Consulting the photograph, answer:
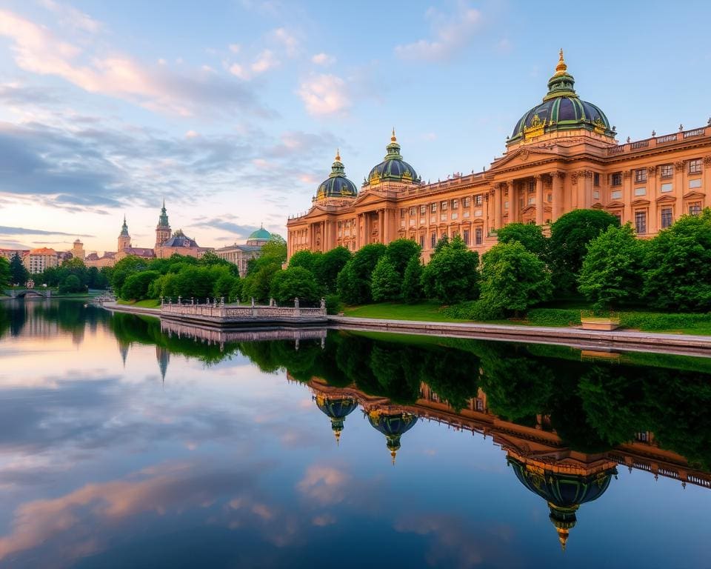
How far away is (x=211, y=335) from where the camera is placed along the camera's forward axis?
41000mm

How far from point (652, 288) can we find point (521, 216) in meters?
28.2

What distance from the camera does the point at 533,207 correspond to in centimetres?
6278

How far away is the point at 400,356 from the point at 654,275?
21514mm

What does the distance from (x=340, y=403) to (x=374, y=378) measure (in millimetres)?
4059

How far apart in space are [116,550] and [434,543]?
409cm

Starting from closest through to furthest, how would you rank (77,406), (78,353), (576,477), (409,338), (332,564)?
(332,564)
(576,477)
(77,406)
(78,353)
(409,338)

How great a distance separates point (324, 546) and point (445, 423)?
6823 mm

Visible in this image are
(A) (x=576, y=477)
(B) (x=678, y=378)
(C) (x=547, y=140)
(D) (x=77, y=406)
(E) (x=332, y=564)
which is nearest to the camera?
(E) (x=332, y=564)

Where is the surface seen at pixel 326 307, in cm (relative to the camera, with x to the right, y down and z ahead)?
(-300, 240, 5675)

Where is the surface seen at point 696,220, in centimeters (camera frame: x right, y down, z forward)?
(2373, -446, 3847)

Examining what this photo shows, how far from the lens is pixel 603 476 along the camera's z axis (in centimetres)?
978

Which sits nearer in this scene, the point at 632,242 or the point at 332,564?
the point at 332,564

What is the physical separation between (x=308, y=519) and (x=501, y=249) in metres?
39.3

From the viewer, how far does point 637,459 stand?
1065cm

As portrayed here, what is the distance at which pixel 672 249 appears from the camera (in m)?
37.0

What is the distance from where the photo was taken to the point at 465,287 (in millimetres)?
49656

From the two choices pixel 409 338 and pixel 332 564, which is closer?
pixel 332 564

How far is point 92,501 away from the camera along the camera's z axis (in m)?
8.47

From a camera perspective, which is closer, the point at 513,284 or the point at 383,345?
the point at 383,345

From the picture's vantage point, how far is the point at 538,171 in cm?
6031

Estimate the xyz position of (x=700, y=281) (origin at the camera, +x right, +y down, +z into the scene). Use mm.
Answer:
(22316, -216, 35781)

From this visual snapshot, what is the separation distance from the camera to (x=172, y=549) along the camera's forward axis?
706 centimetres
